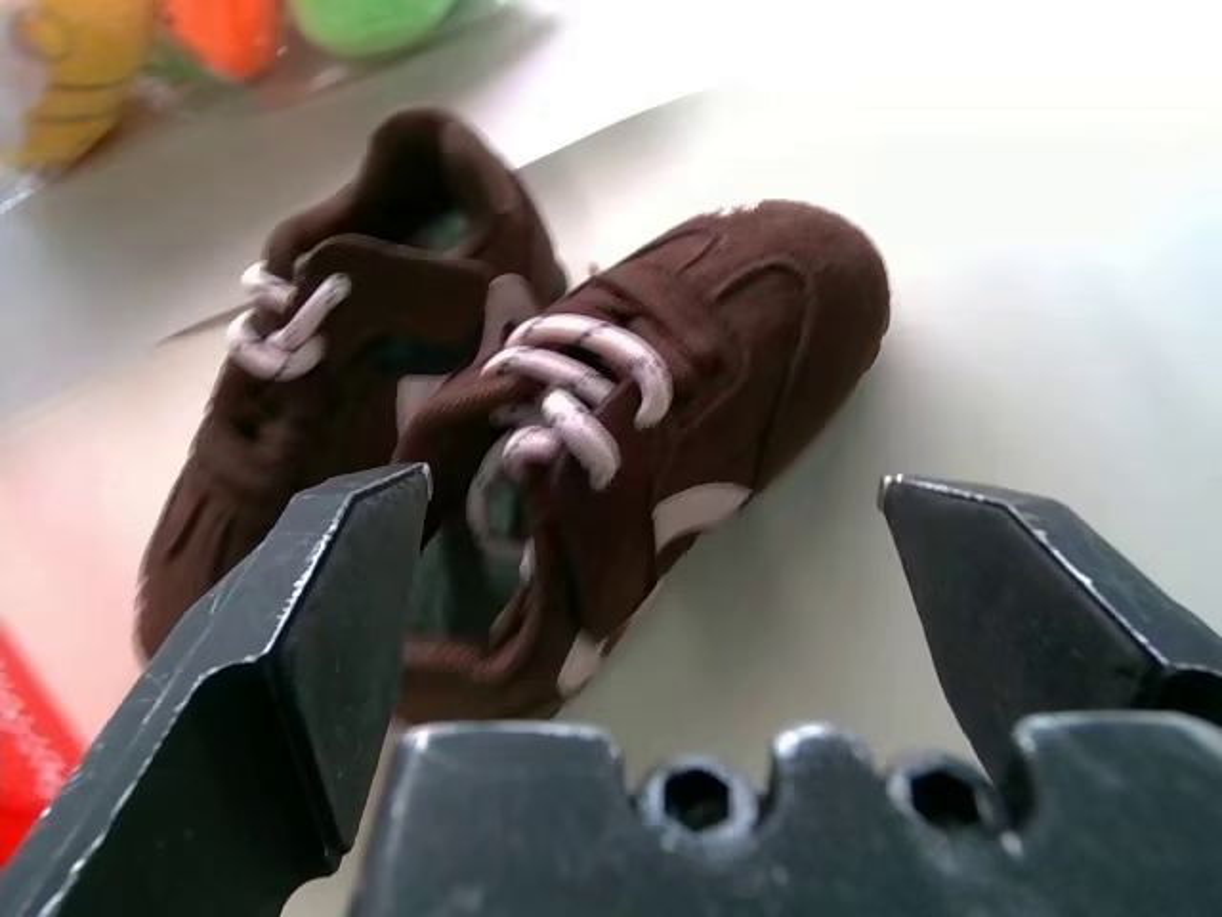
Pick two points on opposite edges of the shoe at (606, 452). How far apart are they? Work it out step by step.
Real size ≈ 6.1 cm
Opposite edges: (498, 351), (696, 536)
Apparent size = √((696 - 498)² + (536 - 351)²) = 271 px
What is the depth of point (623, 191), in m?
0.246
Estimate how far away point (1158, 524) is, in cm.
16.2
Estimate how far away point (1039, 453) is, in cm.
17.7
